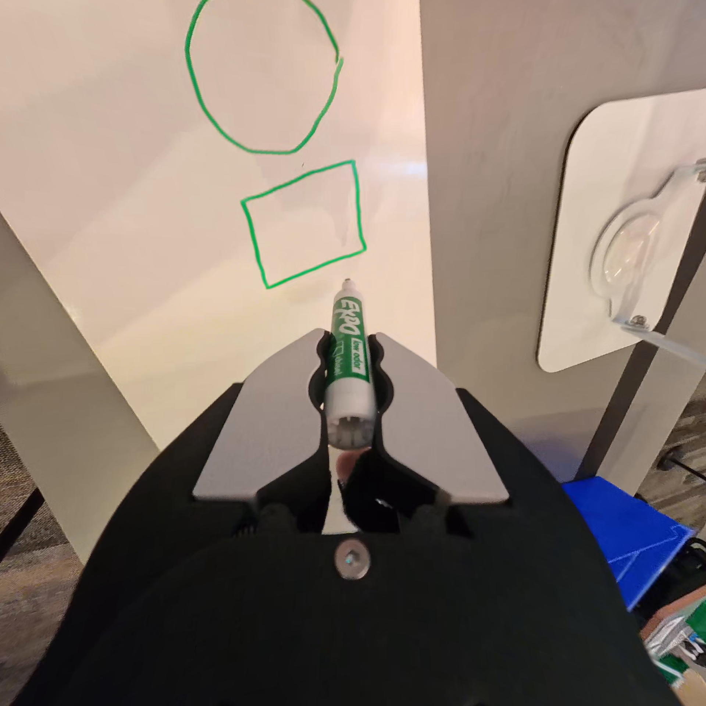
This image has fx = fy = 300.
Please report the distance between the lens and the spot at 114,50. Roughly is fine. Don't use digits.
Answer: thirteen centimetres
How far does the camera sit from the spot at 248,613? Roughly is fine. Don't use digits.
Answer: four centimetres
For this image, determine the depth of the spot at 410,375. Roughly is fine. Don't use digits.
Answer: ten centimetres
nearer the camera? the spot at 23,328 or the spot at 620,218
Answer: the spot at 23,328
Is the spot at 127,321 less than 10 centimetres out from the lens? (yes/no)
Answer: no
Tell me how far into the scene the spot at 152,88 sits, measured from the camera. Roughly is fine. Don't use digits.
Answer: fourteen centimetres
